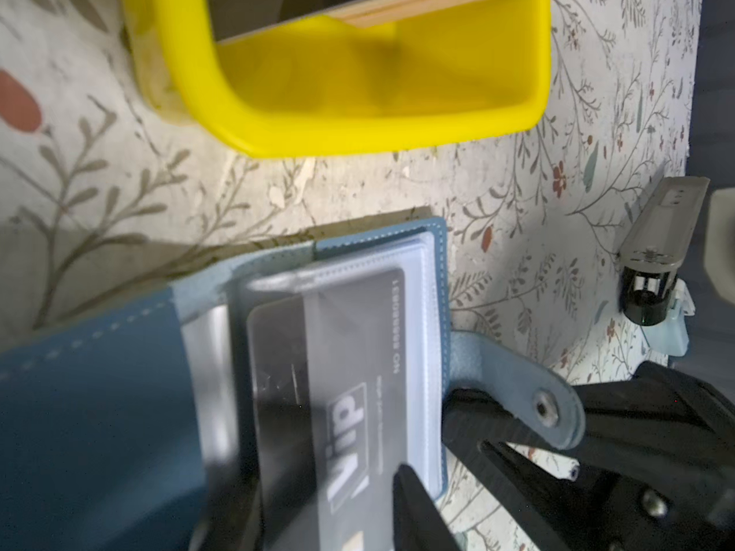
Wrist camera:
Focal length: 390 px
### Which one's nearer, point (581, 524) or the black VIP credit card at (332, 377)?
The black VIP credit card at (332, 377)

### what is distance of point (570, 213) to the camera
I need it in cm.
About 23.9 cm

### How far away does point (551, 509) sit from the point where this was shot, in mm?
About 144 mm

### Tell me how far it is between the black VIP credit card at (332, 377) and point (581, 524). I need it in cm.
About 10.7 cm

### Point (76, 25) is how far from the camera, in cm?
About 6.0 cm

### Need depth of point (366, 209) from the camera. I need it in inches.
About 4.6 in

